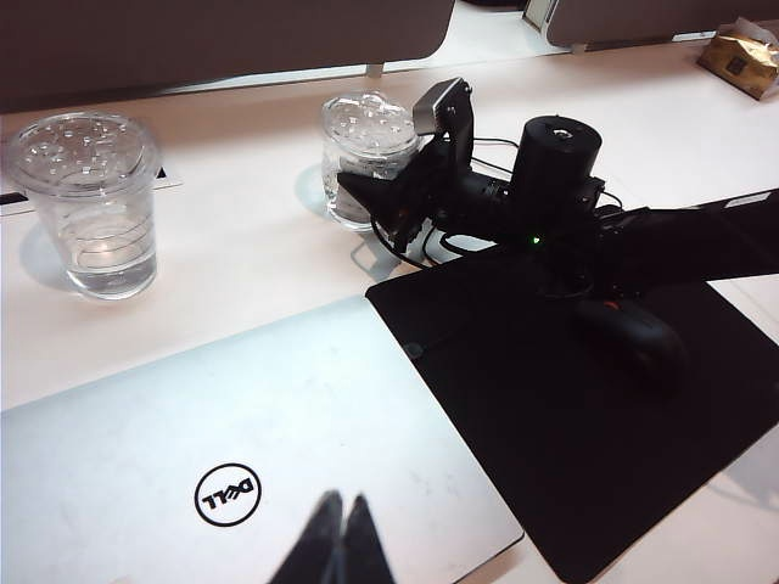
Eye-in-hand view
From the jaws, how far left or right is the laptop located at 244,462?
1. right by 9.6 cm
2. left by 9.6 cm
=> 2
how far till the fingertips are even with the coffee cup located at 359,152
1. 87.3 cm
2. 41.5 cm
=> 2
how far do the fingers have to go forward to get to the laptop located at 244,462
1. 77.5 cm
2. 39.5 cm
3. 20.1 cm
4. 152.1 cm
=> 3
